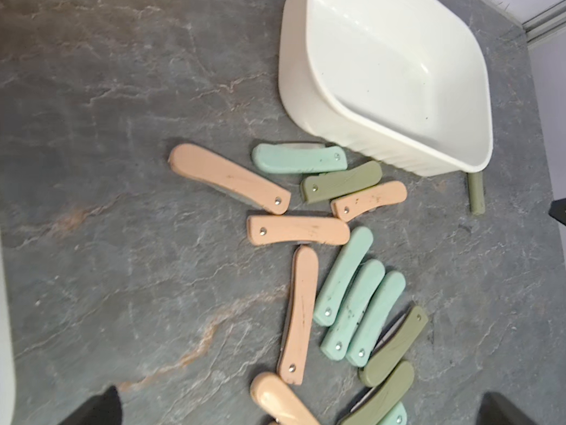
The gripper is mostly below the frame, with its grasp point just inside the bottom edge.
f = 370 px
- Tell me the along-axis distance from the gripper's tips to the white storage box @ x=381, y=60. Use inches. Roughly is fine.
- 15 in ahead.
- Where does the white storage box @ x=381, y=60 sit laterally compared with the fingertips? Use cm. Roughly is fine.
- Roughly 11 cm to the right for the white storage box @ x=381, y=60.
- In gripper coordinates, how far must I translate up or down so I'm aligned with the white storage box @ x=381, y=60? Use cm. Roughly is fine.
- For the arm to point straight at the white storage box @ x=381, y=60, its up/down shift in gripper coordinates is 4 cm up.
